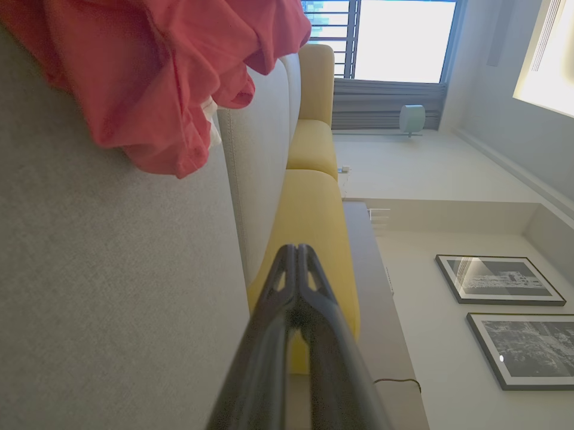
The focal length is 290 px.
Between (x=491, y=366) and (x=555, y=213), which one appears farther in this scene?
(x=555, y=213)

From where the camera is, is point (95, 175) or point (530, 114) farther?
point (530, 114)

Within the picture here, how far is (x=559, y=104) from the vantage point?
2.019 m

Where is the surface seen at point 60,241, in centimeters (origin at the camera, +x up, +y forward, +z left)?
(-1.3, 14.7, 11.4)

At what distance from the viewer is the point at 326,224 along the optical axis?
118.5cm

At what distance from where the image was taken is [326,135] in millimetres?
2139

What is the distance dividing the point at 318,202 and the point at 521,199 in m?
1.581

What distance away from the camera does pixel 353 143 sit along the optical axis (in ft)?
9.316

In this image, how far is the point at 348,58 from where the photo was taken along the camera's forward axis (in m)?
3.073

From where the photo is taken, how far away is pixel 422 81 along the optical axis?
123.88 inches

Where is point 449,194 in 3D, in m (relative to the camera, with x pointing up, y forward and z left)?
(0.143, 1.994, -1.117)

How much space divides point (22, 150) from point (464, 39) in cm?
377.7

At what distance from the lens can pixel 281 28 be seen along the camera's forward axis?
17.2cm

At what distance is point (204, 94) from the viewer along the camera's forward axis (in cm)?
14.5

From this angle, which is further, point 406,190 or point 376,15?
point 376,15

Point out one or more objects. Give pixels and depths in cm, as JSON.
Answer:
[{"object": "garment", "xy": [163, 71], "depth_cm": 13.0}]

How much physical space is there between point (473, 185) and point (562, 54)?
117.8 cm

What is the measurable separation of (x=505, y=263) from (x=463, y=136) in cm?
195.5
